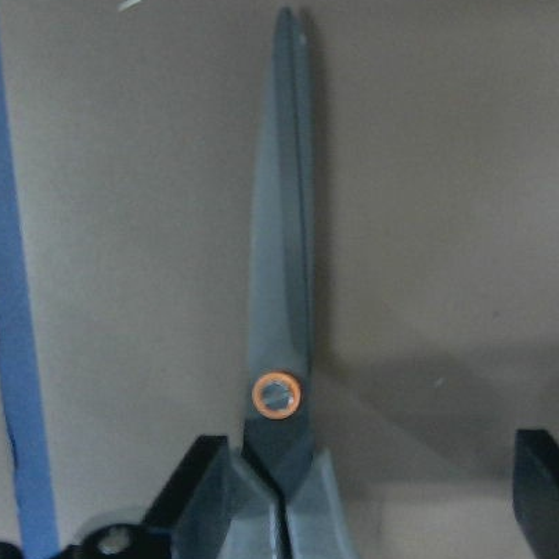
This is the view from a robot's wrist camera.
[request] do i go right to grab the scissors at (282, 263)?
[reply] no
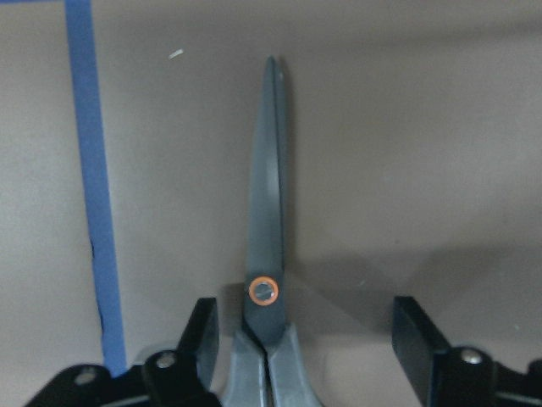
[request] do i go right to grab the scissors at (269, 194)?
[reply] no
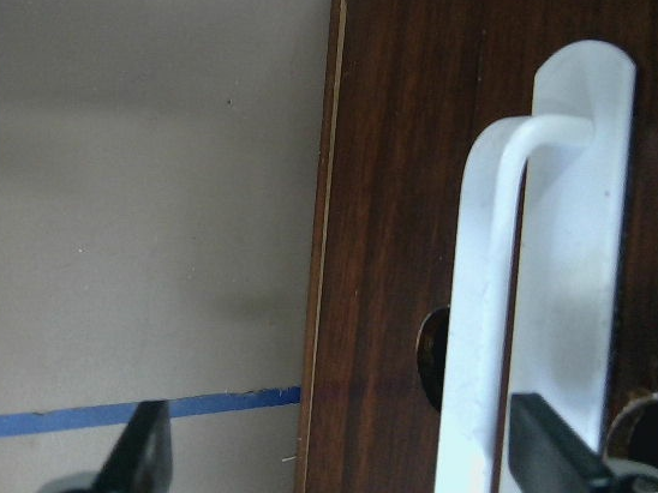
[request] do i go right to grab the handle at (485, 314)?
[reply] yes
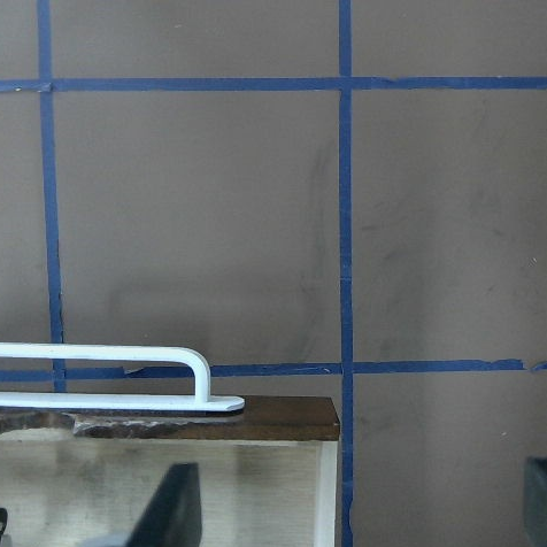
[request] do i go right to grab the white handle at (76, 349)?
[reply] no
